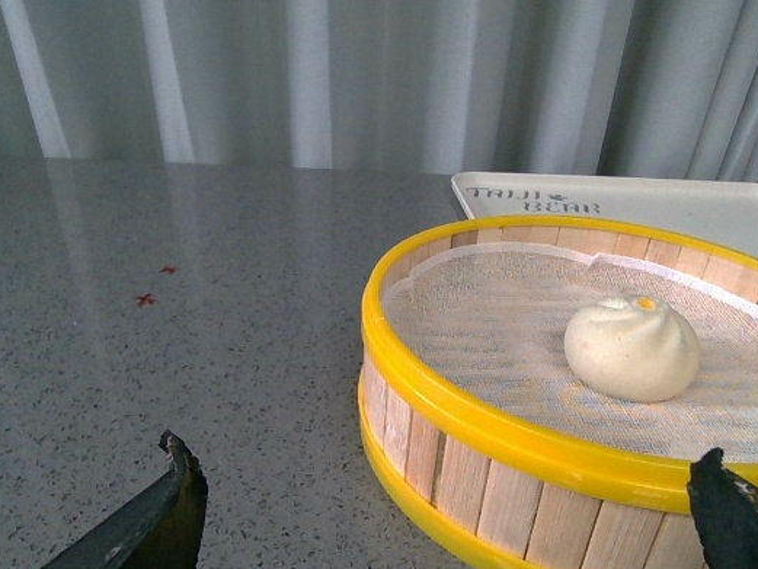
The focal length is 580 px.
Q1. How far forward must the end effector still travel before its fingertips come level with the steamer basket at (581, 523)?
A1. 0.052 metres forward.

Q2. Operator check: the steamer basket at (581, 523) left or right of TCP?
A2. My answer: right.

